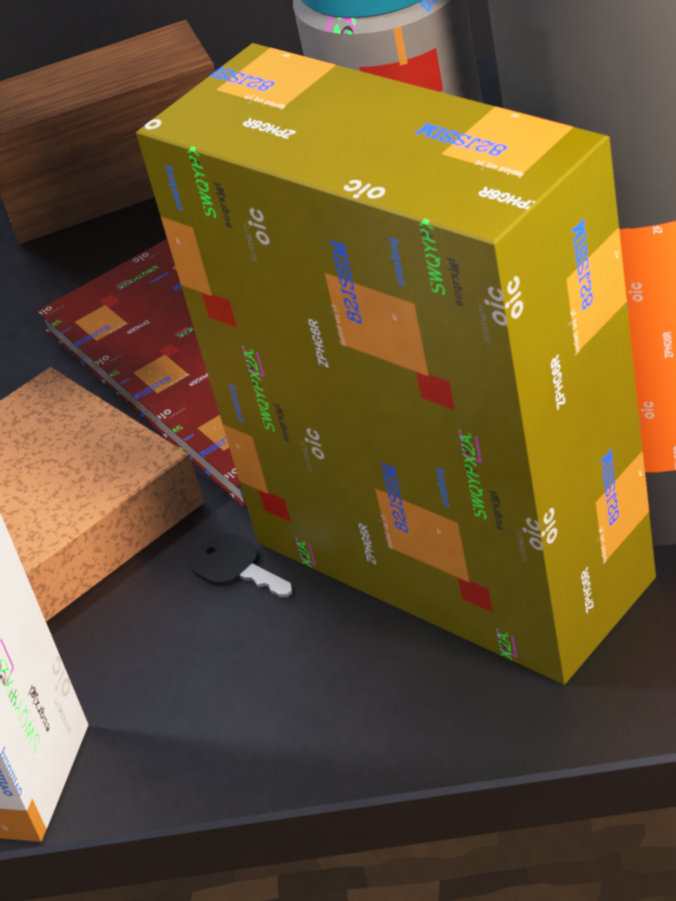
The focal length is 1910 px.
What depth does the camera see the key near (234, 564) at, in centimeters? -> The key near (234, 564) is at a depth of 79.3 centimetres.
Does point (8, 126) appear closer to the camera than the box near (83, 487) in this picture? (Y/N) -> N
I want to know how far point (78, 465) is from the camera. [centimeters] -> The range from the camera to point (78, 465) is 81.6 centimetres.
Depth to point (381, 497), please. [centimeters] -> The camera sees point (381, 497) at a depth of 71.5 centimetres.
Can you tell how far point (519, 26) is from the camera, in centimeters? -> The distance between the lens and point (519, 26) is 62.5 centimetres.
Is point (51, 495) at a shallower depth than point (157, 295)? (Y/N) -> Y
